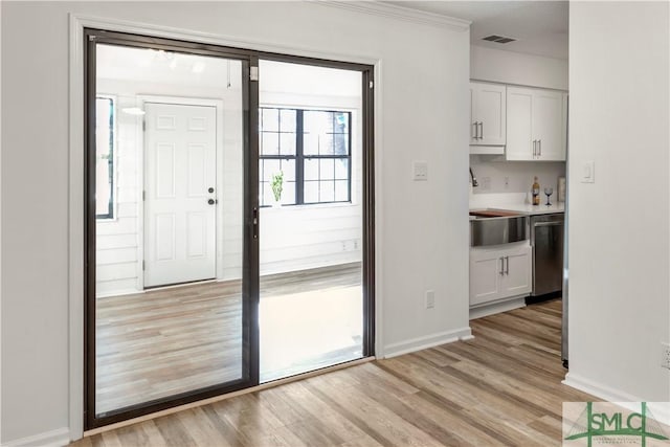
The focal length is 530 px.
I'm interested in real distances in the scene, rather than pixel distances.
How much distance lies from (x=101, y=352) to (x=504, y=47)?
13.8 ft

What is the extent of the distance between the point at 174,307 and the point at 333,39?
192 cm

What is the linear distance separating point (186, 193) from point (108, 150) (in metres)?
0.47

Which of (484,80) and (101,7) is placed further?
(484,80)

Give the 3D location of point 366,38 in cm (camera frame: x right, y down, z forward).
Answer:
(21, -123, 351)

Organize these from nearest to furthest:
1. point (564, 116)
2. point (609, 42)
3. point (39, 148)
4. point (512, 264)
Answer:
1. point (39, 148)
2. point (609, 42)
3. point (512, 264)
4. point (564, 116)

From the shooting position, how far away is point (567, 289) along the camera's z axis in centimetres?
333

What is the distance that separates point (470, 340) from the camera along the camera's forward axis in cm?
405

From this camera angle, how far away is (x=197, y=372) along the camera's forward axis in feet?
10.2

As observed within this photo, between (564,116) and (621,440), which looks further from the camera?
(564,116)

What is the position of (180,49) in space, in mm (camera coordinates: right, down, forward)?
(-825, -929, 2822)

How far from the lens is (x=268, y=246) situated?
5.72 m

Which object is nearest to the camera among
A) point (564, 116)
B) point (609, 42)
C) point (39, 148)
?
point (39, 148)

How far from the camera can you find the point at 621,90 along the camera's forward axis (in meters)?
2.86

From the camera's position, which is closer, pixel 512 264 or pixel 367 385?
pixel 367 385

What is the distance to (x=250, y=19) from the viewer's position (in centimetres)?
302

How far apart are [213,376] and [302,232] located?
9.82 ft

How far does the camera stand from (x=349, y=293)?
432cm

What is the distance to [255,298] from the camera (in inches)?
125

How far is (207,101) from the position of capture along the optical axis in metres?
2.98

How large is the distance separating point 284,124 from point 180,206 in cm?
247

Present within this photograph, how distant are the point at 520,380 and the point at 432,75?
2165 millimetres

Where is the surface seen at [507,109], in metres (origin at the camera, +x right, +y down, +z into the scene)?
(1.65, -1.09, 5.05)
